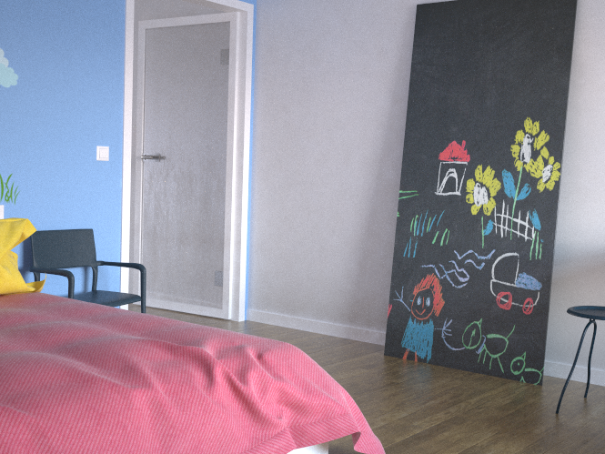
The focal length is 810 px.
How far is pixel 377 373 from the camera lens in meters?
4.15

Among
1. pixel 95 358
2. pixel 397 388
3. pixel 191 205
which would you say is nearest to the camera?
pixel 95 358

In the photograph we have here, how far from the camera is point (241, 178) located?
544cm

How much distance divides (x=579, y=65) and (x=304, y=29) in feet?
6.13

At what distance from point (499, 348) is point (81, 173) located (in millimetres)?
2436

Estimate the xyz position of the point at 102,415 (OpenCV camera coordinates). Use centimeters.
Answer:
(-51, 48, 209)

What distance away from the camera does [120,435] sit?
2086mm

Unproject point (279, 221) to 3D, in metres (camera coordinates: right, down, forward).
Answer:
(-0.15, -0.04, 5.36)

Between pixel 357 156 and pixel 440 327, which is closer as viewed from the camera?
pixel 440 327

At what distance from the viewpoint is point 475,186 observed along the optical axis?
4.28 metres

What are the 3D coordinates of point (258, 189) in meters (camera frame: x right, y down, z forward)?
(-0.29, -0.25, 5.47)

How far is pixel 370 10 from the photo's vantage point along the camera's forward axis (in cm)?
484

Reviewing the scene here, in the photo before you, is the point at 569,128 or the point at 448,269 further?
the point at 448,269

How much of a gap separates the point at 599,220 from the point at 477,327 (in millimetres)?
844

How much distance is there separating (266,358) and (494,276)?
1.94m

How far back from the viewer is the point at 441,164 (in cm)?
442

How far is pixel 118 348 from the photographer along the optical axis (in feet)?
8.07

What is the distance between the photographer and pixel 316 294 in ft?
17.0

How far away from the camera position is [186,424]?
7.34 feet

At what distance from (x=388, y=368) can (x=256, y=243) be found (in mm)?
1584

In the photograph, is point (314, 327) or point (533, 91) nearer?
point (533, 91)

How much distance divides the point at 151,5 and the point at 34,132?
221cm

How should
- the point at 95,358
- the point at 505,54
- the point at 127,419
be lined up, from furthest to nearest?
1. the point at 505,54
2. the point at 95,358
3. the point at 127,419
